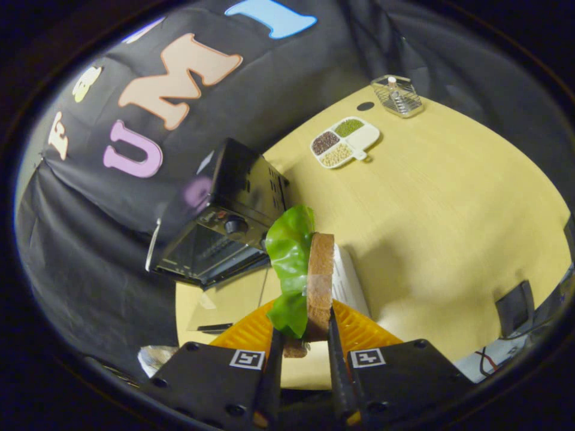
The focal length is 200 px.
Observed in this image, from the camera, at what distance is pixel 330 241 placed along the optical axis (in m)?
0.125

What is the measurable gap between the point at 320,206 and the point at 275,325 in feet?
1.044

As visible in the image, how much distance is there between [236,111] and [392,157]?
50.9cm

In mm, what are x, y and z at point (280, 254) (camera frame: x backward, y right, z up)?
(-130, -5, -30)

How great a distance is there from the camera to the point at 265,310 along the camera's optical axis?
112 millimetres

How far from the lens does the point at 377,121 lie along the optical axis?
394mm

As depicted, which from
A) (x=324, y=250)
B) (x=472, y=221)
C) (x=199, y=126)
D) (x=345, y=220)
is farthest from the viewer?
(x=199, y=126)

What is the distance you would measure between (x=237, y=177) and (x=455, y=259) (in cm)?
35.2

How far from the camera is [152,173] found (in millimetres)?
689

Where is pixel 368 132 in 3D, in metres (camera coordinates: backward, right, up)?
(-0.379, 0.177, 0.218)

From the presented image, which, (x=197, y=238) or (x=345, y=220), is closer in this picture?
(x=345, y=220)

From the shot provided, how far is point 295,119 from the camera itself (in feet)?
1.977

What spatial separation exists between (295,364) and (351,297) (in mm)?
179

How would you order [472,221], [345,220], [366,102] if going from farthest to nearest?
[366,102]
[345,220]
[472,221]

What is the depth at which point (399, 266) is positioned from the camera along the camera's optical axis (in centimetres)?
22.6

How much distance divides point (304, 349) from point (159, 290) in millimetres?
1111

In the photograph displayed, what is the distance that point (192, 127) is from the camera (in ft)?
1.850

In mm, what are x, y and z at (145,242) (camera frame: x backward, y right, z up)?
(-891, -811, -159)

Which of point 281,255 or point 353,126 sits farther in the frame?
point 353,126

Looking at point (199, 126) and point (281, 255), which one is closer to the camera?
point (281, 255)

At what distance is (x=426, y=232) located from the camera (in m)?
0.223

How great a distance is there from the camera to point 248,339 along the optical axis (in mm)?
79

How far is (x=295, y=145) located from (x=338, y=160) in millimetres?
225
